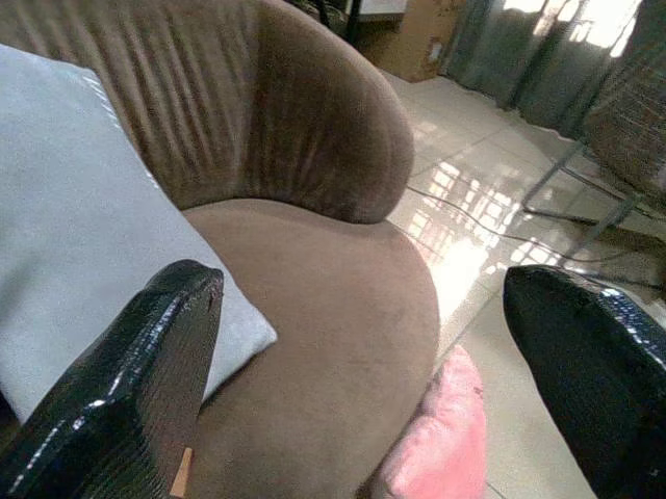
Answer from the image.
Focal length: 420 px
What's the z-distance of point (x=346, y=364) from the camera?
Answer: 526mm.
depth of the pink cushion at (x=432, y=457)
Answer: 522mm.
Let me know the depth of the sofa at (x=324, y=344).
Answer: 534mm.
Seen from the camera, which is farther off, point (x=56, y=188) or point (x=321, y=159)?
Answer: Point (x=321, y=159).
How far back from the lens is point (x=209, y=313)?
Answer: 95mm.
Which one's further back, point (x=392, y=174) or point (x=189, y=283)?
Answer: Point (x=392, y=174).
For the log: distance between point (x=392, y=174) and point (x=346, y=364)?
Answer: 354mm.
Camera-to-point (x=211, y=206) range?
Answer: 738mm.
